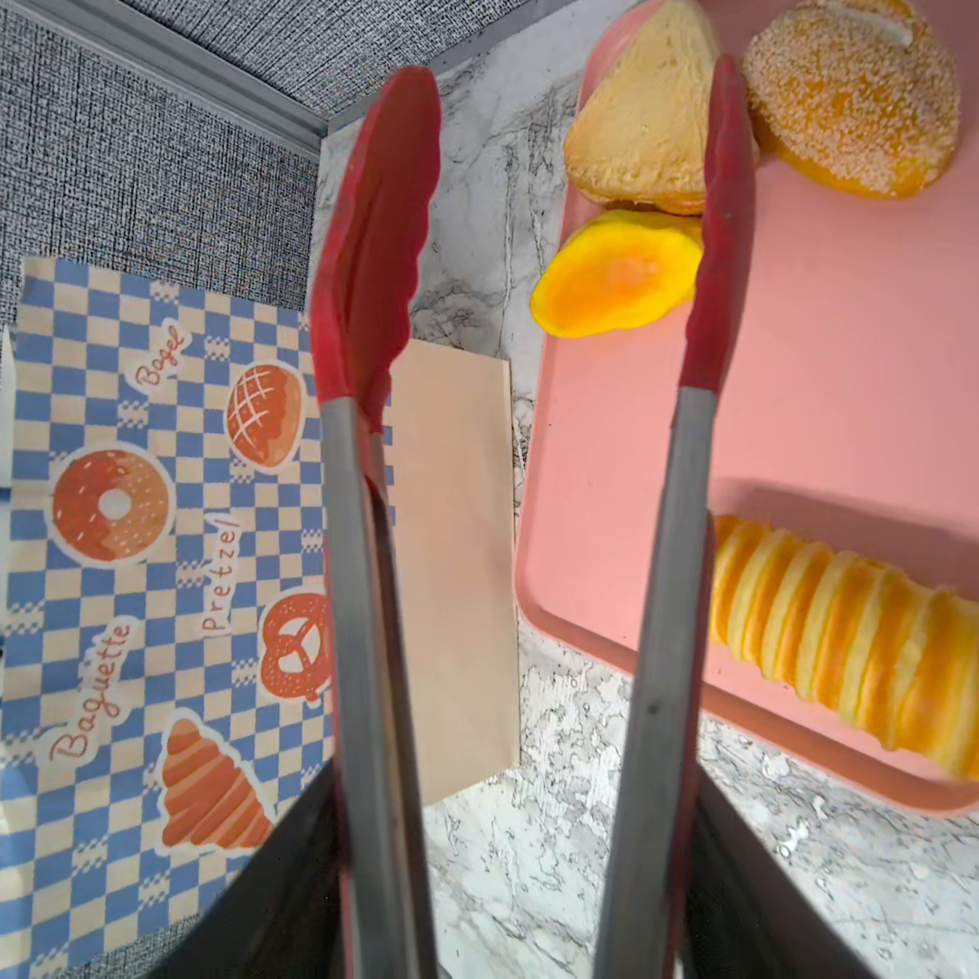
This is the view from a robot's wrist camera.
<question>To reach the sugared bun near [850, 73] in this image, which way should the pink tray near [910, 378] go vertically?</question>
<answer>up</answer>
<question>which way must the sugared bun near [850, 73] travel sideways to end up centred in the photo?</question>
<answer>left</answer>
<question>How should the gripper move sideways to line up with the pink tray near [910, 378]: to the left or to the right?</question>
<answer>right</answer>
